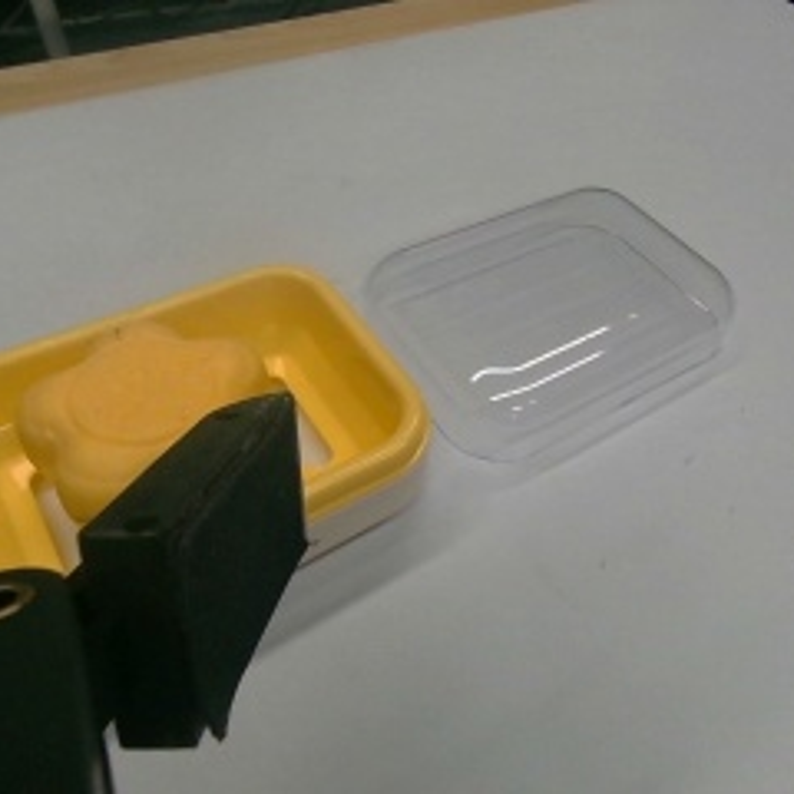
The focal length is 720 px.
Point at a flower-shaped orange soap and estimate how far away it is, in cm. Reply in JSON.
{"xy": [107, 408], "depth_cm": 18.2}
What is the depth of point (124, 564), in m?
0.064
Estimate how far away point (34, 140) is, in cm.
33.2
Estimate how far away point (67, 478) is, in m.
0.173
